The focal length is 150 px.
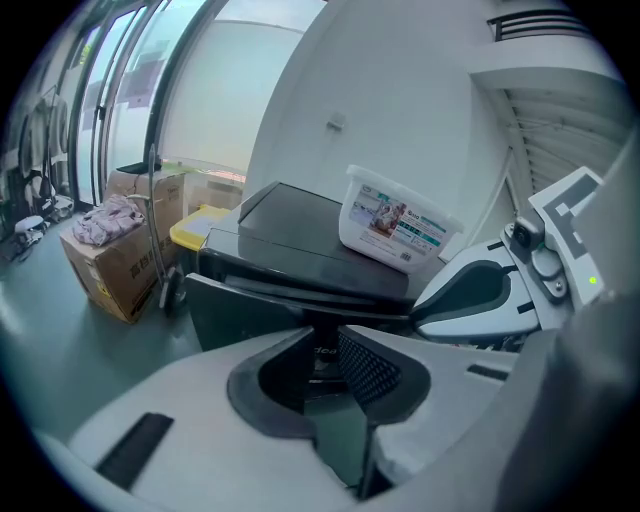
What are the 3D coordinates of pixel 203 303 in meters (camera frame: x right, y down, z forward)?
(-0.100, 0.043, 0.105)

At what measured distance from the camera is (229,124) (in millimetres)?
776

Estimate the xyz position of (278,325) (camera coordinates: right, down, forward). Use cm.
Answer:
(-3.6, 6.0, 11.6)

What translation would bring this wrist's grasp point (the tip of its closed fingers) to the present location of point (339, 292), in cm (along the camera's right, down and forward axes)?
(0.8, -1.9, 1.9)

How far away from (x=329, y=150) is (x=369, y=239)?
794 millimetres

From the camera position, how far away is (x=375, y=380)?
69 mm

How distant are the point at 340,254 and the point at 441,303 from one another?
11.8 centimetres

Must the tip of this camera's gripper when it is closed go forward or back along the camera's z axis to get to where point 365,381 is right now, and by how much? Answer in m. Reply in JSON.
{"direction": "back", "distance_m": 0.032}

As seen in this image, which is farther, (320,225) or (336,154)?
(336,154)

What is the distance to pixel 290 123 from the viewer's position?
636 mm

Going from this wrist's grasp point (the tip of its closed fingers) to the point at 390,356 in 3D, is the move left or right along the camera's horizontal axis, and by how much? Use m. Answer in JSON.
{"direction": "right", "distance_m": 0.026}

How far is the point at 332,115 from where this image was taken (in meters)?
0.645

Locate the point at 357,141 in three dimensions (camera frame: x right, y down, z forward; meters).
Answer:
(0.206, -0.645, 0.740)

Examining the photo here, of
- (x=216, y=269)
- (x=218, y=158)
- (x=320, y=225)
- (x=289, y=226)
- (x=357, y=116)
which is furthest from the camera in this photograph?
(x=218, y=158)

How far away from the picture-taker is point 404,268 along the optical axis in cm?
18.9

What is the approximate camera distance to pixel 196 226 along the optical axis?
0.567 m

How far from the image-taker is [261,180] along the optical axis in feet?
2.501

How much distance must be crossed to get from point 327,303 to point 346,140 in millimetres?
919

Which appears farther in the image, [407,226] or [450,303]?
[407,226]

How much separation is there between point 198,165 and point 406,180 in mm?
1569

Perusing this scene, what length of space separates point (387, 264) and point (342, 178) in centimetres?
80.0

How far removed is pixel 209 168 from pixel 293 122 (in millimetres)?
784

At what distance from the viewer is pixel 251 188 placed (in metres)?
0.772

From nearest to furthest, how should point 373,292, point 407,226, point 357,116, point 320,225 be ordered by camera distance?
point 373,292 < point 407,226 < point 320,225 < point 357,116

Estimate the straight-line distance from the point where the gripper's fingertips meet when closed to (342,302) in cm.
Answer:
2.5

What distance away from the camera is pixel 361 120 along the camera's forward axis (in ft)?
2.215
